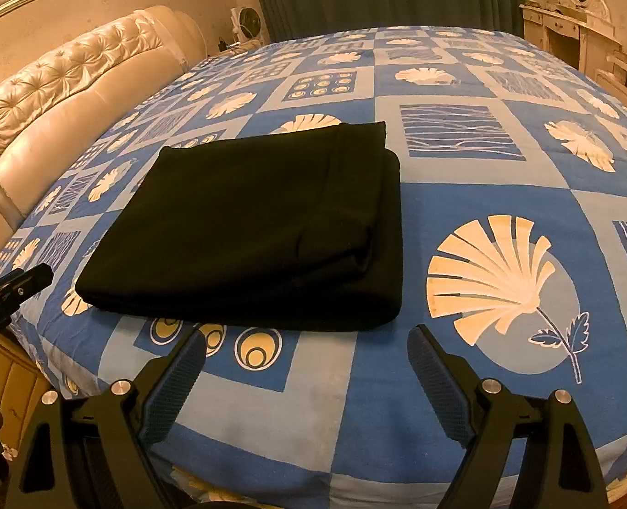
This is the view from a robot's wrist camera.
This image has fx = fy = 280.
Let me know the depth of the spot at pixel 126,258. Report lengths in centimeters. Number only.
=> 21.6
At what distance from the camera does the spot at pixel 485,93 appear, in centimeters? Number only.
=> 37.4
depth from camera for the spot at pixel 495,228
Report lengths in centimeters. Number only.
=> 20.3
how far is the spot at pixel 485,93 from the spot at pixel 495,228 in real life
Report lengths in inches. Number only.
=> 13.8
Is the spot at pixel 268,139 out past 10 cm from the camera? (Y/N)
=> Y
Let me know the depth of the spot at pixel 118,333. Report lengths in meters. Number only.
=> 0.217
